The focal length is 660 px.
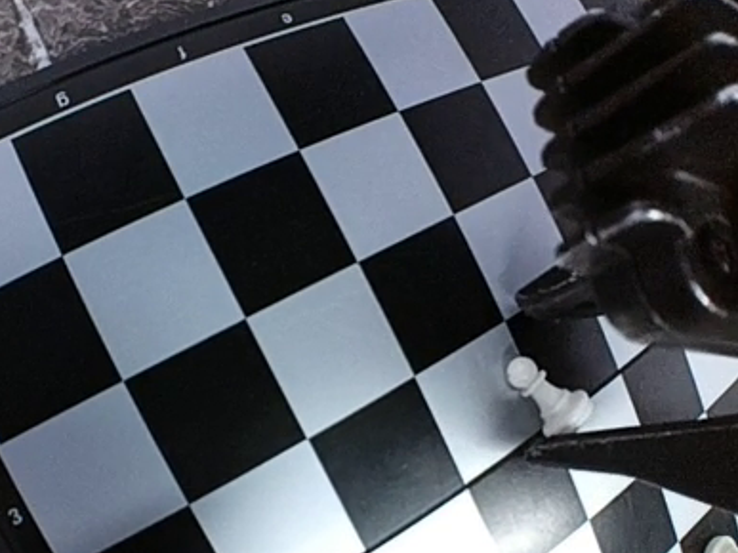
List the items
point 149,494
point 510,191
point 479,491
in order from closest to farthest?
point 149,494, point 479,491, point 510,191

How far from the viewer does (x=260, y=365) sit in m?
0.148

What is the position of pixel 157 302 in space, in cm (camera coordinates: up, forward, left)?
(-0.5, 14.2, 4.7)

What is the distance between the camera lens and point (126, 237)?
0.142 metres

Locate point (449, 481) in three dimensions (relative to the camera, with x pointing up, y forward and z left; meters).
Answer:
(-0.052, 0.161, -0.021)

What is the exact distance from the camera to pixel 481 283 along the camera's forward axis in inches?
6.88

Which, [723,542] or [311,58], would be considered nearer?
[311,58]

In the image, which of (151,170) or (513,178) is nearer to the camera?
(151,170)

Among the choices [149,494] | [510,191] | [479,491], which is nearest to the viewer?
[149,494]

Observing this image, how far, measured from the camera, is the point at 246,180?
155 millimetres

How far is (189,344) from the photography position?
14.3 cm

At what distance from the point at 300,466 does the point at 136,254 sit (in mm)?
62

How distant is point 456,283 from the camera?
0.172m

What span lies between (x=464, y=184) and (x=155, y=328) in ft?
0.298

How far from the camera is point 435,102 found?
0.592ft

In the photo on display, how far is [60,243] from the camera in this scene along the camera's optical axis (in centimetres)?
13.6

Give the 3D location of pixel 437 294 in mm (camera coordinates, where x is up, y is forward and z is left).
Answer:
(-5, 169, -18)

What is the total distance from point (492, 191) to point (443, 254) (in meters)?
0.026

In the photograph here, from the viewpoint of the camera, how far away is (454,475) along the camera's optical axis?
16.2 cm

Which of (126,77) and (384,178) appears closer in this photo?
(126,77)

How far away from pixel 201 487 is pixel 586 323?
4.65 inches

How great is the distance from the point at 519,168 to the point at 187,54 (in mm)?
97

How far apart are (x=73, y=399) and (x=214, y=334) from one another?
35 mm
